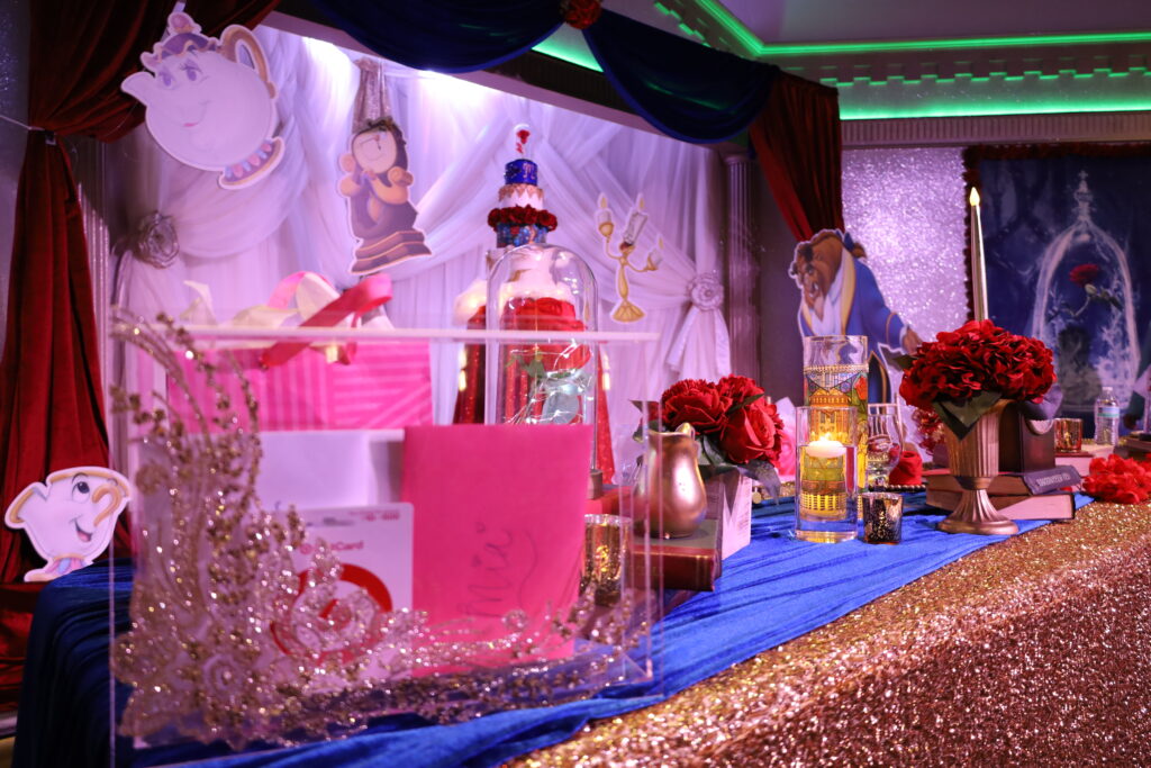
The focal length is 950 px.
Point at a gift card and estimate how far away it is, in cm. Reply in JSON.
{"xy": [355, 585], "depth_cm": 64.1}
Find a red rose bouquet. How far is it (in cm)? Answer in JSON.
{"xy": [975, 373], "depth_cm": 127.7}
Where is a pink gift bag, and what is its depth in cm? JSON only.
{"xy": [317, 379], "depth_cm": 64.7}
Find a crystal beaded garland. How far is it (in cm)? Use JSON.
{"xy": [290, 622], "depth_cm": 62.7}
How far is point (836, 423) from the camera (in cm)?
125.5
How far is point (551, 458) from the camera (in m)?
0.698
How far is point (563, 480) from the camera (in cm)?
70.1
